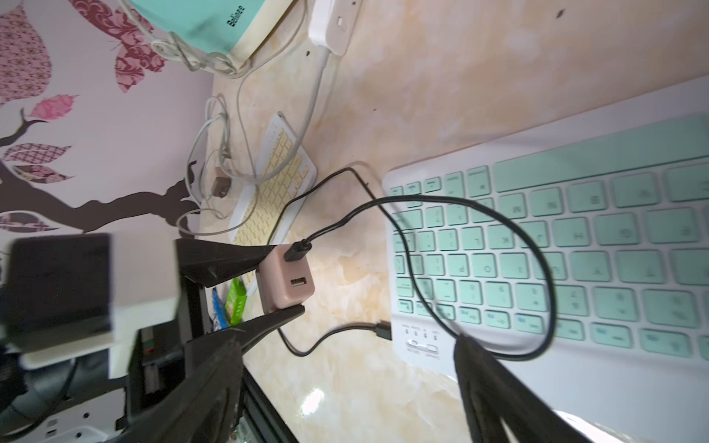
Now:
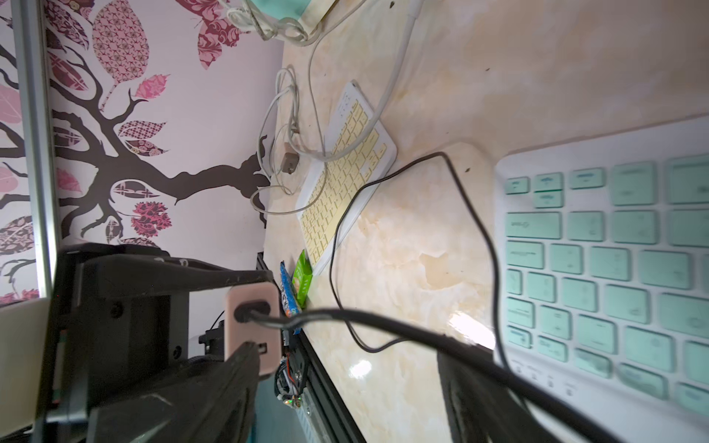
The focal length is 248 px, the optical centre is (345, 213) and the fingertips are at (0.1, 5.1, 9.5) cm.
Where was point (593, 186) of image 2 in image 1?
[436, 190]
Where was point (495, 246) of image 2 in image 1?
[386, 240]
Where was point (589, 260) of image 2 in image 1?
[438, 240]
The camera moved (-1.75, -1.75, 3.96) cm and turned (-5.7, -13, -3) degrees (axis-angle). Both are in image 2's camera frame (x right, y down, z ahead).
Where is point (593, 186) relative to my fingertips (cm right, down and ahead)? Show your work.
Same point in image 1: (436, 190)
Lens distortion: small
Without the rotation = (436, 190) rotated by (5.7, 13, 3) degrees = (511, 167)
Disparity in x = 511 − 593 = -82 px
Pixels from centre = 511 − 345 = 166 px
Depth = (focal length × move right − pixels from centre × move ahead) / disparity = (248 × (-1.75) − 166 × 3.96) / (-82) = (-434 − 657.36) / (-82) = -1091.36 / (-82) = 13.3 cm
Right of the camera = (x − centre x) × depth / focal length = (593 − 345) × 13.3 / 248 = 13.3 cm
Down from the camera = (y − centre y) × depth / focal length = (186 − 213) × 13.3 / 248 = -1.4 cm
Offset = (right, down, depth) − fingertips = (13.3, -1.4, 13.3) − (0.1, 5.1, 9.5) = (13.2, -6.5, 3.8) cm
Between the fingers? no
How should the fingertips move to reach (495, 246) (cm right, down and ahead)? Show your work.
Same point in image 1: (386, 240)
Lens distortion: small
Without the rotation = (386, 240) rotated by (5.7, 13, 3) degrees = (446, 220)
Disparity in x = 446 − 495 = -49 px
Pixels from centre = 446 − 345 = 101 px
Depth = (focal length × move right − pixels from centre × move ahead) / disparity = (248 × (-1.75) − 101 × 3.96) / (-49) = (-434 − 399.96) / (-49) = -833.96 / (-49) = 17.0 cm
Right of the camera ≈ 10.2 cm
Down from the camera ≈ 2.1 cm
Offset = (right, down, depth) − fingertips = (10.2, 2.1, 17.0) − (0.1, 5.1, 9.5) = (10.1, -3.0, 7.5) cm
Between the fingers? no
